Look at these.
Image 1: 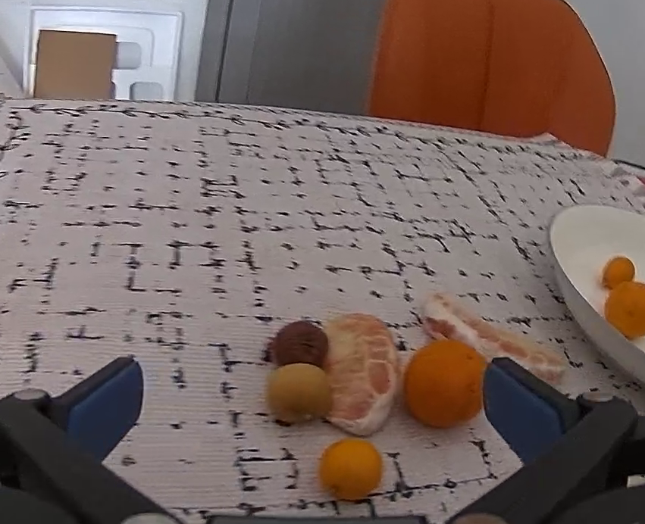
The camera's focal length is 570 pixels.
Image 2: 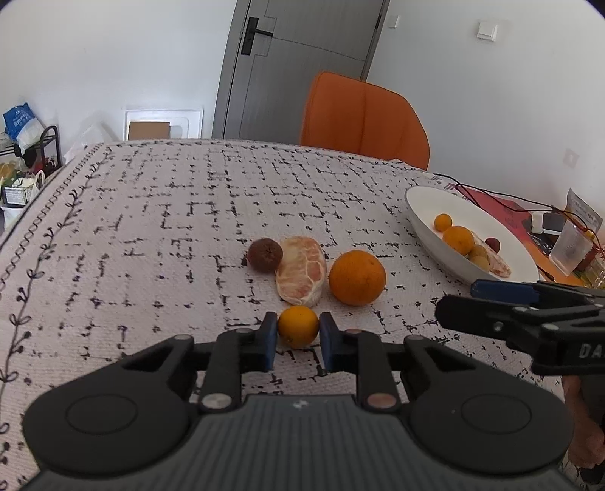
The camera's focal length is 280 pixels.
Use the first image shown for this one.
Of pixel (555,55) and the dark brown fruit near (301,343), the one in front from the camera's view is the dark brown fruit near (301,343).
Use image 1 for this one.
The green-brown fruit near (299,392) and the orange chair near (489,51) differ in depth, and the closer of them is the green-brown fruit.
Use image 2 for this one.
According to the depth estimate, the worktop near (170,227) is 22.2 centimetres from the camera.
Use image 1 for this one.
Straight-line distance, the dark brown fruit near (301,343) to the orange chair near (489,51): 74.4 centimetres.
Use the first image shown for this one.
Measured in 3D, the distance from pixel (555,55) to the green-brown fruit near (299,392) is 83.9 centimetres.
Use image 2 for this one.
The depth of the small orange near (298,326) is 14.0 centimetres.
